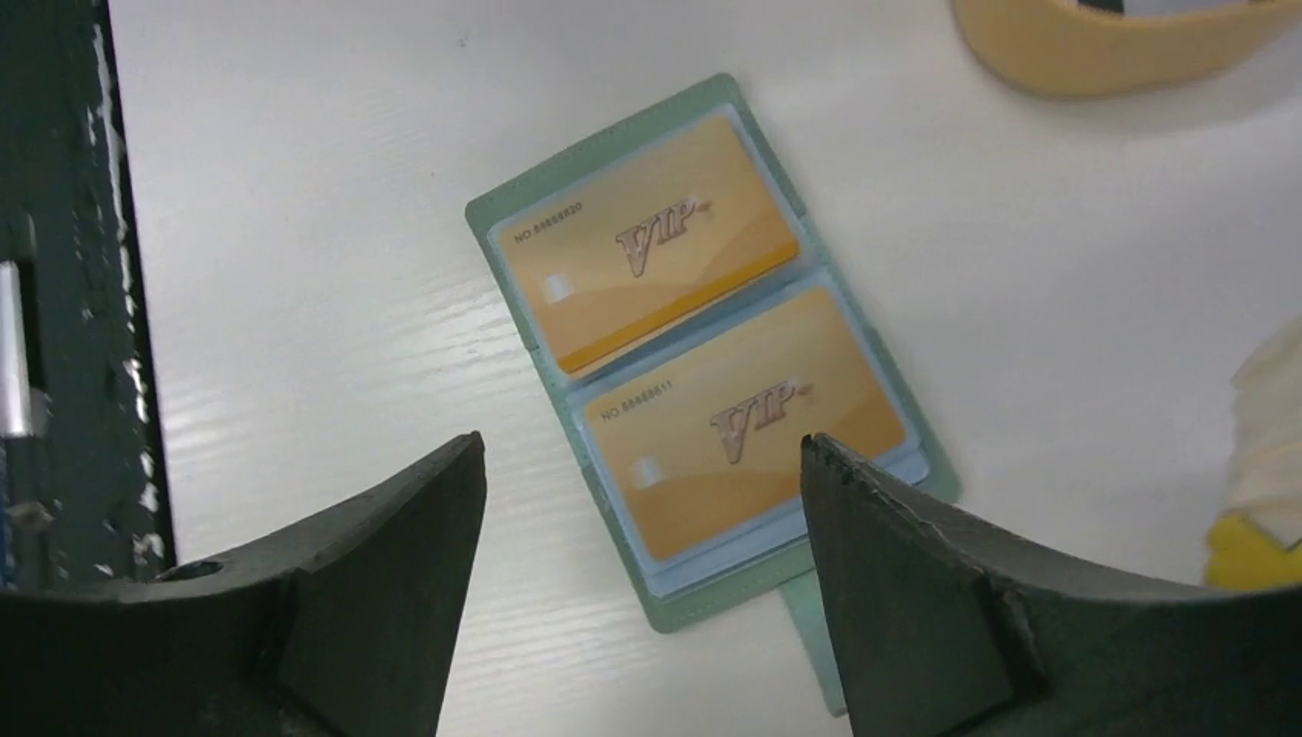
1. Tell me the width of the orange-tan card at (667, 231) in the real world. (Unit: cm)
5.8 cm.
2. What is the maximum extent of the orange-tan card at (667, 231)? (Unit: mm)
87 mm.
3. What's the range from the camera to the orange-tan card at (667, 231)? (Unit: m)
0.216 m.
